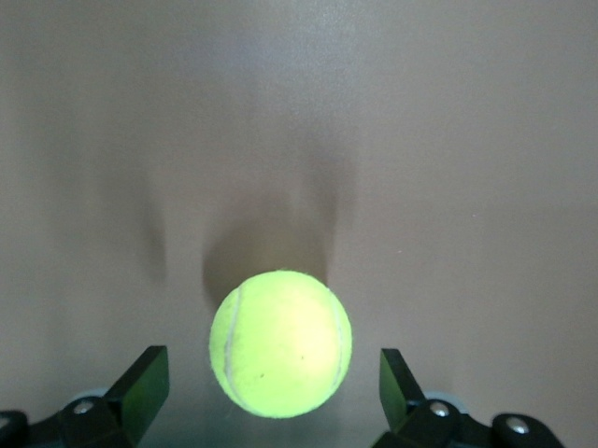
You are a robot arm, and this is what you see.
Compared with the spot at pixel 97,119, is the ball located at 280,342 closer to the camera? Yes or no?
Answer:
yes
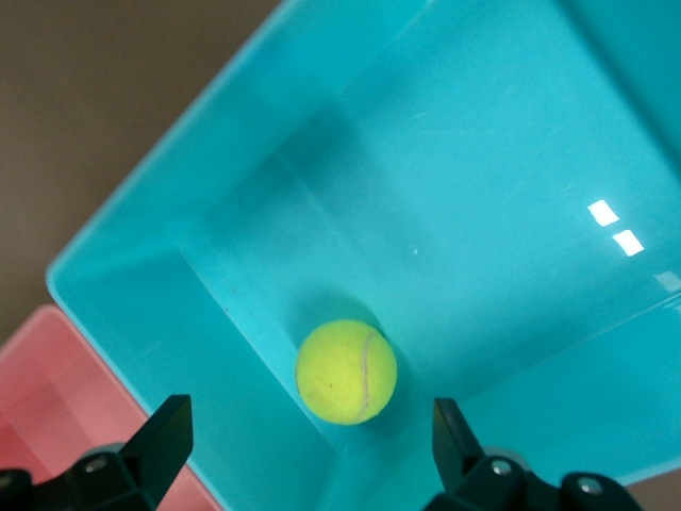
Compared with the spot at pixel 317,490, is the spot at pixel 644,278 closer to the camera? Yes or no?
Answer:
yes
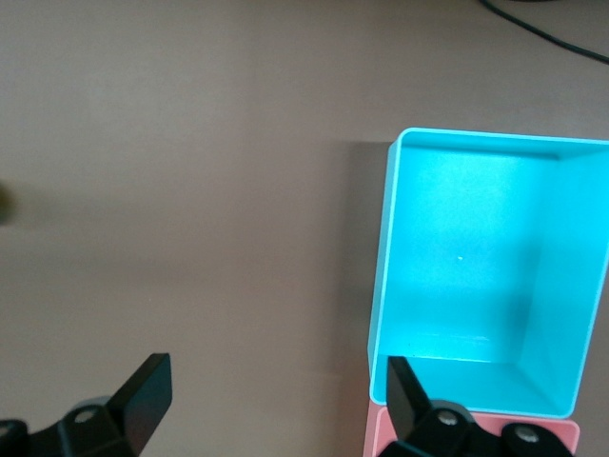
Compared with the spot at pixel 111,349, is the blue bin located at 384,247 closer to the camera? Yes or no?
Answer:
yes
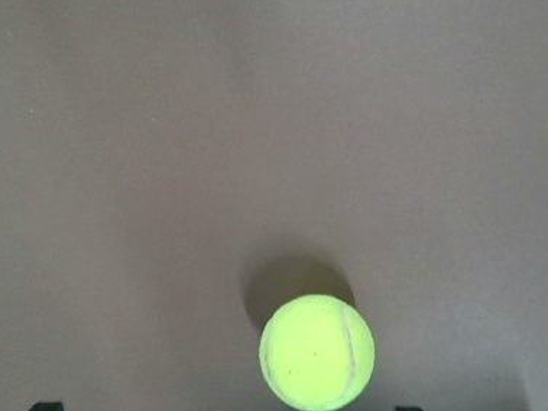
Compared with the ball located at 318,352, is the spot at pixel 337,287 closer to the camera? Yes or no?
Answer:
no
